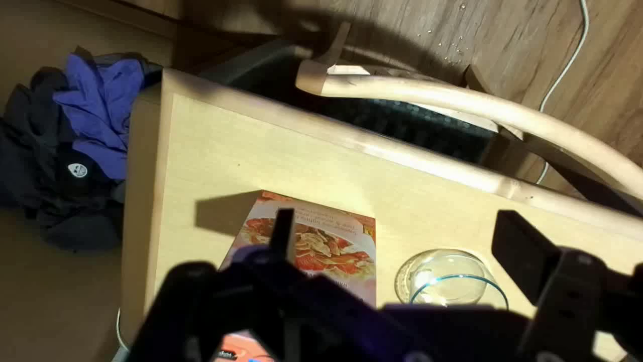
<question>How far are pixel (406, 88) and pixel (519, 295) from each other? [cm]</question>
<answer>roughly 47.5 centimeters</answer>
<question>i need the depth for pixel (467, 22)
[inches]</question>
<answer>About 51.8 inches from the camera.</answer>
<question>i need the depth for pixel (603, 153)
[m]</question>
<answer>Roughly 0.422 meters from the viewpoint.</answer>
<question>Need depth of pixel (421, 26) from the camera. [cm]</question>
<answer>Depth: 133.5 centimeters.</answer>
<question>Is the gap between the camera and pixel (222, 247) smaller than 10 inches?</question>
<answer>No.</answer>
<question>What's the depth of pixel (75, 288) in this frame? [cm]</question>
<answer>It's roughly 100.6 centimeters from the lens.</answer>
